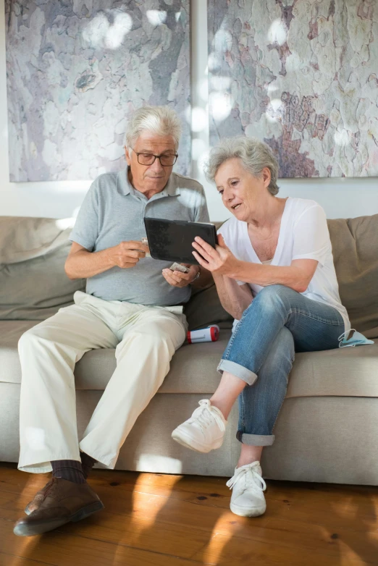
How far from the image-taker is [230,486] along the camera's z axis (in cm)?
168

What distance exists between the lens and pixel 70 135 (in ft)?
9.77

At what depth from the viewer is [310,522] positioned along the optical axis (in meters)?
1.56

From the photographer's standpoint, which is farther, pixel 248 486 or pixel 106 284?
pixel 106 284

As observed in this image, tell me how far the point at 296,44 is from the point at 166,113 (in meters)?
0.89

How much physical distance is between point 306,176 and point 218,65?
2.17ft

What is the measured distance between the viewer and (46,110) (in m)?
3.01

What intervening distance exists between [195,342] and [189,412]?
286mm

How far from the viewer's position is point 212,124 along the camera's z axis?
9.11 feet

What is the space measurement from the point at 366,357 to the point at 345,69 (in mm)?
1441

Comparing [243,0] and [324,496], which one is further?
[243,0]

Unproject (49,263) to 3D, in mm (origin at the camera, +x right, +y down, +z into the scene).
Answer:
(-595, -85, 2518)

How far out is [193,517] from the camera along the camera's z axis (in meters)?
1.61

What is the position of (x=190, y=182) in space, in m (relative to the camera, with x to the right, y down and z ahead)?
(0.00, -0.38, 2.23)

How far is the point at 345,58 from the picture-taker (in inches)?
101

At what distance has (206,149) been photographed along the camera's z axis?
2.84 meters

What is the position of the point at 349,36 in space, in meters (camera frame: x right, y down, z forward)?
(0.70, -1.07, 2.56)

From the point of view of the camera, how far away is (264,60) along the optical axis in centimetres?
267

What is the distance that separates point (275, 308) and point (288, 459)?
0.48m

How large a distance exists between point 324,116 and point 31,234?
4.59 ft

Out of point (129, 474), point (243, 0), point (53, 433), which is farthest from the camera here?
point (243, 0)

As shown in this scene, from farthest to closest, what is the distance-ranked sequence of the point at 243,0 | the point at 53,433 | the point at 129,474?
the point at 243,0 > the point at 129,474 > the point at 53,433
